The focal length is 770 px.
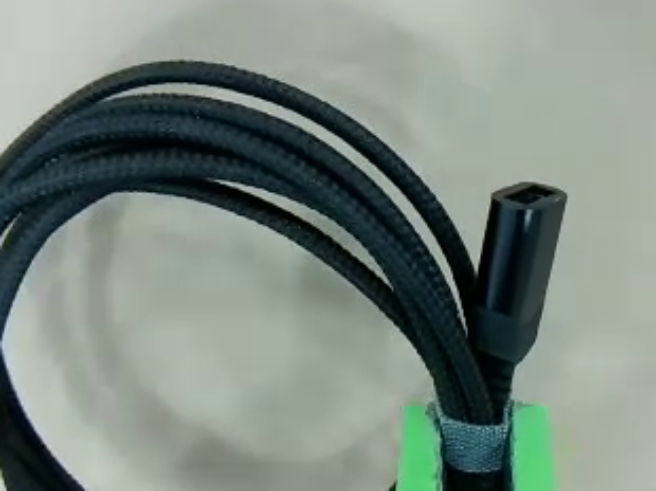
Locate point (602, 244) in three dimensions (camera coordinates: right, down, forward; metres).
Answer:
(0.066, 0.000, 0.178)

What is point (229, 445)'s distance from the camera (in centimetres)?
20.6

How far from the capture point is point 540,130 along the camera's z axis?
173 millimetres

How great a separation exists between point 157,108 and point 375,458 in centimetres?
11.5

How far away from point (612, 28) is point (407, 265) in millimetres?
85

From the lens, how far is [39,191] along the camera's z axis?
135 millimetres

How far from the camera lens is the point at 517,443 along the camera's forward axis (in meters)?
0.12

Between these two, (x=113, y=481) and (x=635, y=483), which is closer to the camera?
(x=635, y=483)

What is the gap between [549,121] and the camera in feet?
0.57

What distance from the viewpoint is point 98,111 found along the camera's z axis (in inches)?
5.35

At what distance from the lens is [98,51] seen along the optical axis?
0.18 meters

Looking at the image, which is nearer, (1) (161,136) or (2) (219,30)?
(1) (161,136)

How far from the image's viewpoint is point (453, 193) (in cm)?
18.0

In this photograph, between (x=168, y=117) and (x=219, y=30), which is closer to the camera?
(x=168, y=117)

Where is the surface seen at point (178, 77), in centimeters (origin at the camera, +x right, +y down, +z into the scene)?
(-3.2, -3.5, 16.0)

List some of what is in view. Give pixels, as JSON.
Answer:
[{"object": "braided coil", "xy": [100, 221]}]

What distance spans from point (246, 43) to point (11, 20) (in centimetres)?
6.5
